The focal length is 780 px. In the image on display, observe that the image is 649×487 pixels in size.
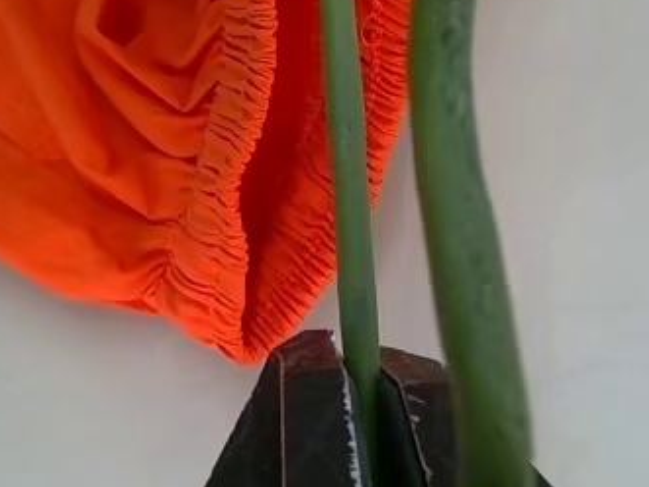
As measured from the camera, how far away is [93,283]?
0.18 meters

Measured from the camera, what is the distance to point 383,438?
2.87 inches

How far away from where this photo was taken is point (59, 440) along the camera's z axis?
7.57 inches

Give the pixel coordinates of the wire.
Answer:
(344, 103)

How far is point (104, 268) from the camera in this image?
0.602ft

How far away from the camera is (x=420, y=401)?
0.07 meters

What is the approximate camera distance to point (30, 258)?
18.8 centimetres

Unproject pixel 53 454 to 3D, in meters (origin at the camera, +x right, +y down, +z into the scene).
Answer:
(-0.069, 0.054, 0.192)

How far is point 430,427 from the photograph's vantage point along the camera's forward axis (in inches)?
2.76

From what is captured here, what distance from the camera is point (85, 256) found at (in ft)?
0.61
